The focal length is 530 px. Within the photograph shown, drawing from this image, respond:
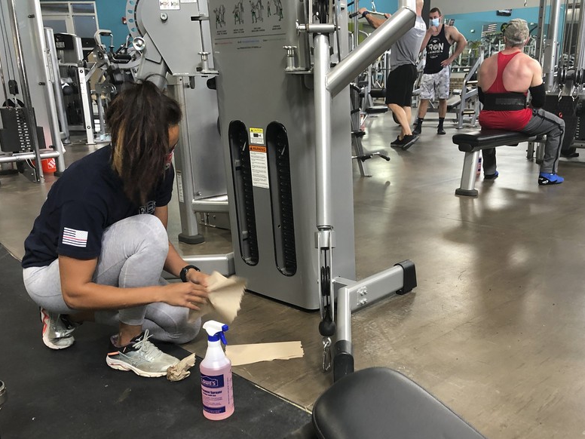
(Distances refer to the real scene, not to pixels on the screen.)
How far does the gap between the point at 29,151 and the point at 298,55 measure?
4228 millimetres

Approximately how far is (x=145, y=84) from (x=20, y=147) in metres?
4.22

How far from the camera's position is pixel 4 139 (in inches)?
197

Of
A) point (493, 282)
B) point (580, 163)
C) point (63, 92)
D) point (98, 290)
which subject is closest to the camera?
point (98, 290)

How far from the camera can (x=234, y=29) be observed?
2041 mm

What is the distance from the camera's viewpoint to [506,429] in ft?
4.51

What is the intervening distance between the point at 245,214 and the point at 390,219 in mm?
1381

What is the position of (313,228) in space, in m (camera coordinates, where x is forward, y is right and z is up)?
(2.01, 0.08, -0.04)

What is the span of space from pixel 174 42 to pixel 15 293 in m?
1.52

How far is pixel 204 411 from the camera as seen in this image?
1457 mm

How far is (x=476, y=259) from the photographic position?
8.64ft

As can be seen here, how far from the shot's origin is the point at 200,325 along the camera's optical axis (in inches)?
78.5

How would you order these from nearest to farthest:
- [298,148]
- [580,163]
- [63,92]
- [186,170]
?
[298,148]
[186,170]
[580,163]
[63,92]

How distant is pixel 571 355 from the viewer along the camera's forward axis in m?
1.73

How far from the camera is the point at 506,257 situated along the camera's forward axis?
2.64 m

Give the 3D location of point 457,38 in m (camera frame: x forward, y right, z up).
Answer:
(7.43, 2.30, 2.53)

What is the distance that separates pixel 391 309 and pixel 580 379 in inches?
27.9

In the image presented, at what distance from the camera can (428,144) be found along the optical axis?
6.61m

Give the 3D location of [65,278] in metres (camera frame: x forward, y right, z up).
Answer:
(1.46, -0.62, -0.16)

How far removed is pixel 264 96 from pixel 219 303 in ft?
2.88

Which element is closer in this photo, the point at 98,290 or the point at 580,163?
the point at 98,290

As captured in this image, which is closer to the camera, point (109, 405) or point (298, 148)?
point (109, 405)

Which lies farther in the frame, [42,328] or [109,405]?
[42,328]
